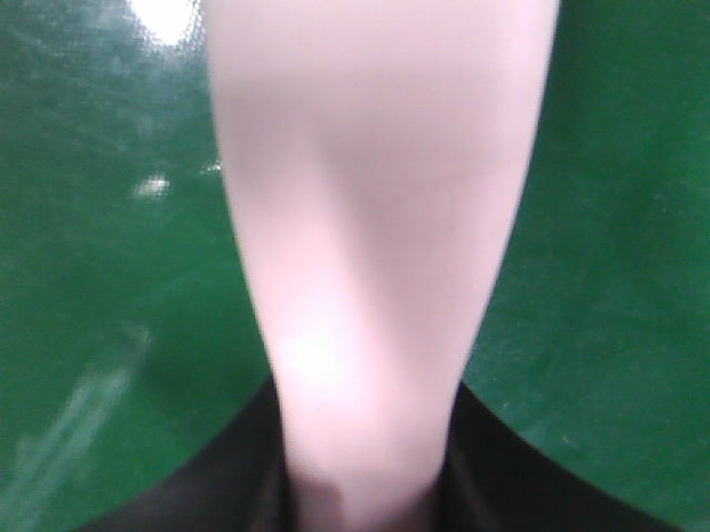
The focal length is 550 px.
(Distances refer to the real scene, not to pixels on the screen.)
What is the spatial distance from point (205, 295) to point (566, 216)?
0.307ft

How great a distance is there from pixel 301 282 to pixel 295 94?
0.03m

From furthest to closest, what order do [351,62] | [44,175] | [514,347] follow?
[514,347], [44,175], [351,62]

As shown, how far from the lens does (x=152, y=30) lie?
0.12m

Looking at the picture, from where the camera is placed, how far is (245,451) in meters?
0.08

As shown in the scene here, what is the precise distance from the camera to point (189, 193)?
0.13 metres

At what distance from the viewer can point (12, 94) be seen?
120mm

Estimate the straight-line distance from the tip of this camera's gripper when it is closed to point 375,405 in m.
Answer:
0.04

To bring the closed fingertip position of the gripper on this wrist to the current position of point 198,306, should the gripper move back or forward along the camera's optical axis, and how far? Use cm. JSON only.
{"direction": "forward", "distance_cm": 2.2}

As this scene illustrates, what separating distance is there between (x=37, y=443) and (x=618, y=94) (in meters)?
0.18

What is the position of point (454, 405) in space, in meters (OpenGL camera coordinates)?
(0.016, -0.026, -0.089)

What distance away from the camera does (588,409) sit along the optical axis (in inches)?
6.36

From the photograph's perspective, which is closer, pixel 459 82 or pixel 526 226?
pixel 459 82

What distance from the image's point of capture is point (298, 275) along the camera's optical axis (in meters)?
0.09

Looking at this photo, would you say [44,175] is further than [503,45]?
Yes

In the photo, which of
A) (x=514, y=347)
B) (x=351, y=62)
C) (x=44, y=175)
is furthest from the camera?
(x=514, y=347)

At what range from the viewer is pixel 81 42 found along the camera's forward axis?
0.381 feet

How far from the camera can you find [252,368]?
5.93 inches

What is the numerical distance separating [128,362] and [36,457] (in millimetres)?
44

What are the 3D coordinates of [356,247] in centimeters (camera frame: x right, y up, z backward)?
(0.0, 0.0, -8.0)

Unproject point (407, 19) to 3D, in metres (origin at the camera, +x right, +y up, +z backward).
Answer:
(0.006, 0.028, -0.068)

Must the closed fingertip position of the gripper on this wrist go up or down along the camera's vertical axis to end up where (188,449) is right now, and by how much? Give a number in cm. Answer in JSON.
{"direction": "down", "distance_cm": 2.9}

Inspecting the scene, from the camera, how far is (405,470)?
0.09 m

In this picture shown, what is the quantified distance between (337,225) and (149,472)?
124 millimetres

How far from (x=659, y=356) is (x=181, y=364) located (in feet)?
0.43

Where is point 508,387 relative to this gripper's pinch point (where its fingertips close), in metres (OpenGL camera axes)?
(0.043, -0.010, -0.037)
